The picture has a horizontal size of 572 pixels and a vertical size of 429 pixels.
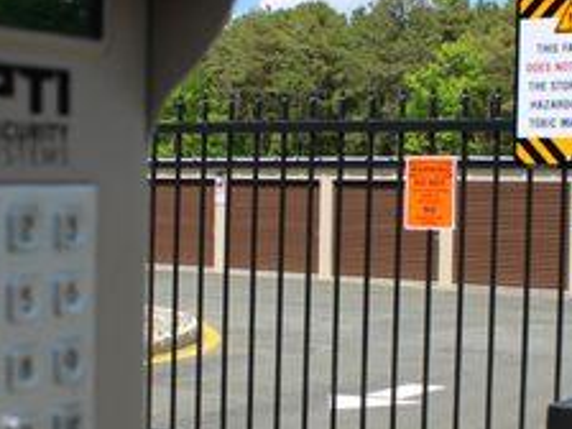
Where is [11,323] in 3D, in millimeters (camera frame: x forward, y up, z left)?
(1295, -111, 280)

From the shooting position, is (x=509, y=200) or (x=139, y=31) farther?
(x=509, y=200)

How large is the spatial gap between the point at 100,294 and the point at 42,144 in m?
0.19

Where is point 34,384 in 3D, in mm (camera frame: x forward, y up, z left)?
(1334, -179, 264)

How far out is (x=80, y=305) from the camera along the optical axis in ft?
4.54

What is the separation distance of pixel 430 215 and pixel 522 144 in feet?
8.14

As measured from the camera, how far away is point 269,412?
415 inches

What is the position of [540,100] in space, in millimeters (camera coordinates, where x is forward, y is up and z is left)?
(4525, 412, -922)

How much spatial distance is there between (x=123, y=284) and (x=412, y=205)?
588cm

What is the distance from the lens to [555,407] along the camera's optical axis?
4.30m

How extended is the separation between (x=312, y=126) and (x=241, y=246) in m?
24.4

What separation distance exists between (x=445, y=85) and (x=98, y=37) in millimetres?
75768

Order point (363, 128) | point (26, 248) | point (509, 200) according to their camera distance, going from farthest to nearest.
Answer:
point (509, 200) → point (363, 128) → point (26, 248)

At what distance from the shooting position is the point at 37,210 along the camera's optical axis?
1.33 m

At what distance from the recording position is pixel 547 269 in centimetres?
2724

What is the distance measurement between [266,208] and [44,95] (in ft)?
104

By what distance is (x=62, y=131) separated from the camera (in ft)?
4.51

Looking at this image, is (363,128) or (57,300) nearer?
(57,300)

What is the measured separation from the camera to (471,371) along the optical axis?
1372 cm

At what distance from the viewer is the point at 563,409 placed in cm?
427

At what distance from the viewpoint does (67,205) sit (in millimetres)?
1367

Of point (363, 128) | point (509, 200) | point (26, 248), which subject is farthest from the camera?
point (509, 200)
